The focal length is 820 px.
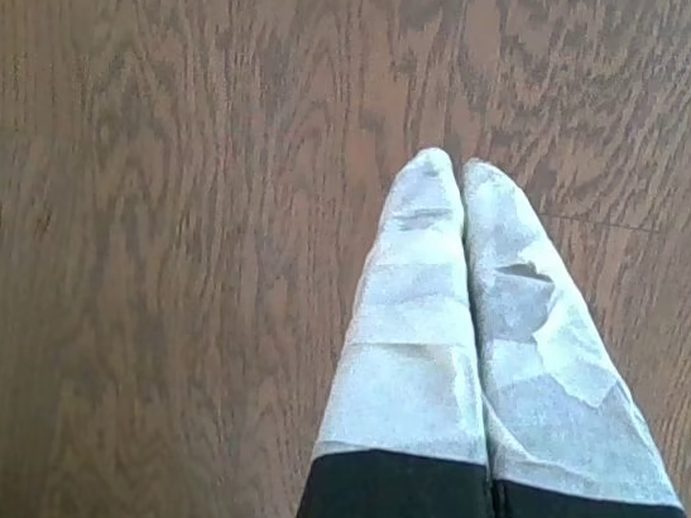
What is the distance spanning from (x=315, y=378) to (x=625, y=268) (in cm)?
21.7

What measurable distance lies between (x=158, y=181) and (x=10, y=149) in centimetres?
9.5

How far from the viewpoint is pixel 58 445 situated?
0.553 metres

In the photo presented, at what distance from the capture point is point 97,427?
550 mm

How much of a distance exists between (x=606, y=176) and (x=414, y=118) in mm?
130

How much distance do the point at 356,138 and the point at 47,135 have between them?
0.642ft

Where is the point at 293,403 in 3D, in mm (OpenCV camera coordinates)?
(-34, 96, 546)

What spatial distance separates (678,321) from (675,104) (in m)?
0.144

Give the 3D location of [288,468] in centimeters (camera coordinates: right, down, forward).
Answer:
(-3.7, 14.0, 55.3)

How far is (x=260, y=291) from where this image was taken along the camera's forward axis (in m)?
0.533

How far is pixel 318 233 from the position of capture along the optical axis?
1.724 feet

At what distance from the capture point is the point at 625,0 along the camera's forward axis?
497 mm

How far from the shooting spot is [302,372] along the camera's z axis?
54.2 centimetres

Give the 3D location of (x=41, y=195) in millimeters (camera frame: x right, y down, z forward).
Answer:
(-193, -41, 524)

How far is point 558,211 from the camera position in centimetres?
52.0

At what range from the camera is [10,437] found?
552mm

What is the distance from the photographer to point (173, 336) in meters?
0.539

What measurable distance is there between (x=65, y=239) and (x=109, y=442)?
0.455 feet
